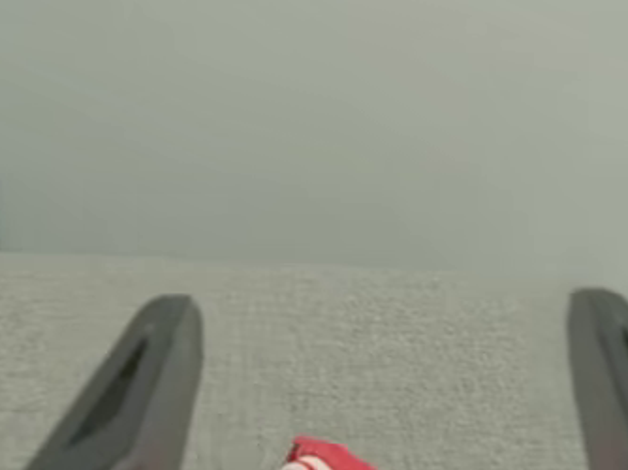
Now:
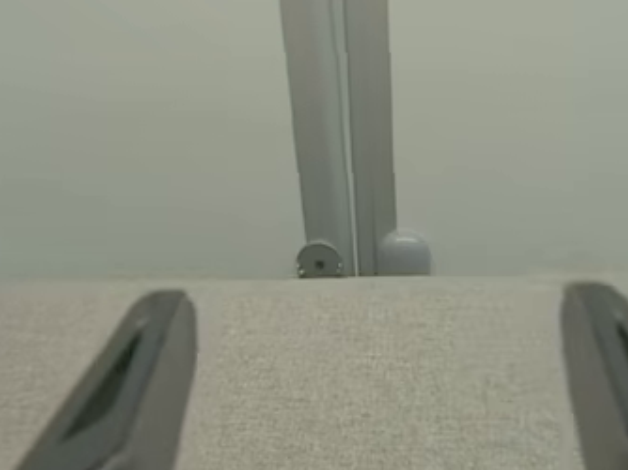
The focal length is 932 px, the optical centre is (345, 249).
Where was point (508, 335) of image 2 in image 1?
out of view
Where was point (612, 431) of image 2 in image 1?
on the gripper
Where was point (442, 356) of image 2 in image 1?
out of view
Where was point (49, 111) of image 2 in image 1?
out of view
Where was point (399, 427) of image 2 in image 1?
out of view
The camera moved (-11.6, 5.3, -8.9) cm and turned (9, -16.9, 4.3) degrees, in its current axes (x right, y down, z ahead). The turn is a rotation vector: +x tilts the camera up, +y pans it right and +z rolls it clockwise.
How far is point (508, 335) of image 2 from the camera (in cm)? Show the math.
In image 1: out of view, so can't triangulate
Depth by eye ≈ 37.5 cm
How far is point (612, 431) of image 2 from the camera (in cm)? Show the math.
In image 1: it moves with the camera, so can't triangulate
Depth by eye ≈ 8.9 cm
